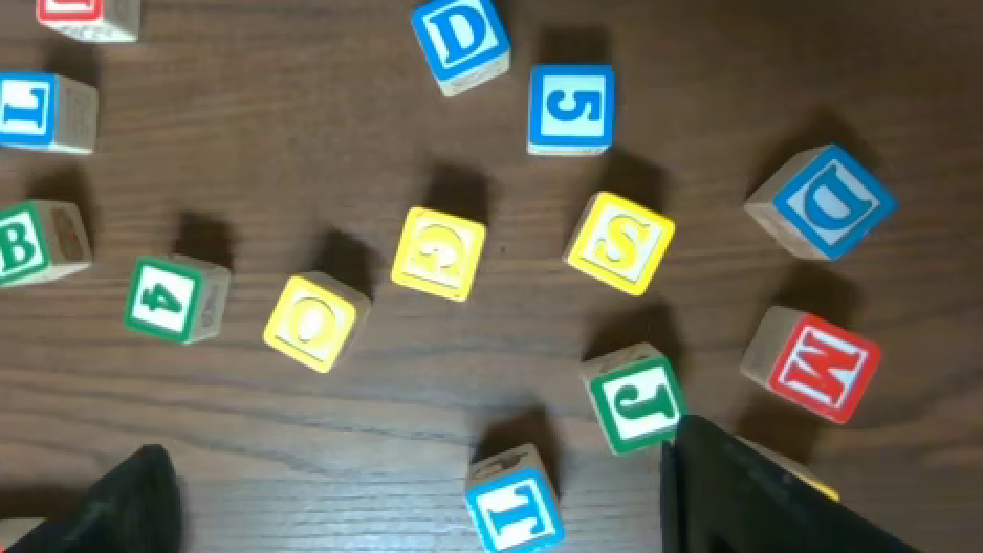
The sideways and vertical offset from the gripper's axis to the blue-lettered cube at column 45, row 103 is 15 centimetres left and 1 centimetre up.
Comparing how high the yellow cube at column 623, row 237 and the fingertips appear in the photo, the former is higher.
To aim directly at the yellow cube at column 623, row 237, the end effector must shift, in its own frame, down.
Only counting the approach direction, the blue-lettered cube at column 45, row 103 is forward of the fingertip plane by 21 centimetres.
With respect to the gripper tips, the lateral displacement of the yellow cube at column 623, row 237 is 8 centimetres right.
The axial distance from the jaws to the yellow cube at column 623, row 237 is 16 centimetres.
